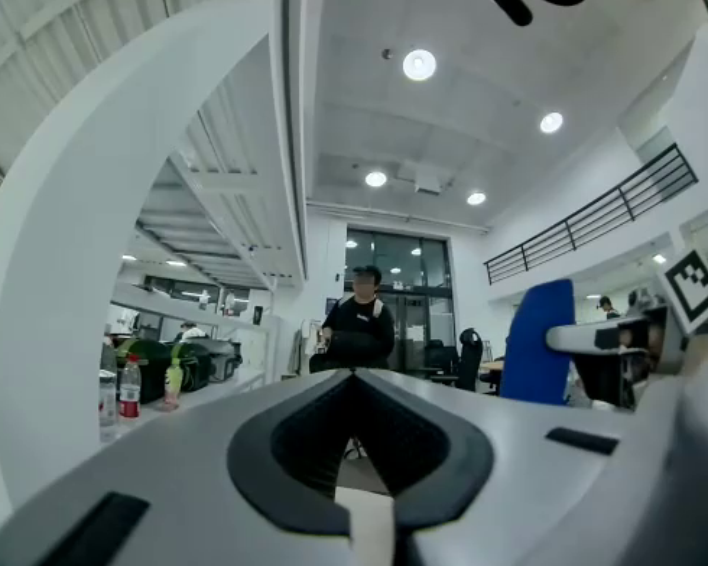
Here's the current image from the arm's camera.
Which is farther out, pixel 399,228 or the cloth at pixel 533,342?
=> pixel 399,228
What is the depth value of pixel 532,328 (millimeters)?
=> 199 mm
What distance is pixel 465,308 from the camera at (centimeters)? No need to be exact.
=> 625 cm
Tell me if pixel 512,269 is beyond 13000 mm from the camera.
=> nope
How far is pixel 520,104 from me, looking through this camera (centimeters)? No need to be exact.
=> 333 cm
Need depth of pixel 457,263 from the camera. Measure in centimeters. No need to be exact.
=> 664 cm
